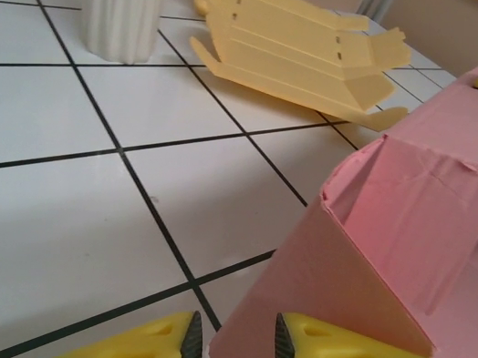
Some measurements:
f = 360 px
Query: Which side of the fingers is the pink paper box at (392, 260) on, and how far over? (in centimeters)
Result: Looks like 5.3 cm to the right.
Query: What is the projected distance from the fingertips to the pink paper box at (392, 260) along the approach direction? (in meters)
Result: Around 0.032 m forward.
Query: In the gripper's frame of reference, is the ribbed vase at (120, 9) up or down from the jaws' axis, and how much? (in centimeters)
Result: The gripper should go 7.9 cm up.
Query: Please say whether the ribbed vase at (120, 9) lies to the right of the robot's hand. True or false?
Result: false
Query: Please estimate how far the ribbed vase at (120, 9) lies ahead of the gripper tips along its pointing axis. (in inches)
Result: About 9.0 in along the axis.
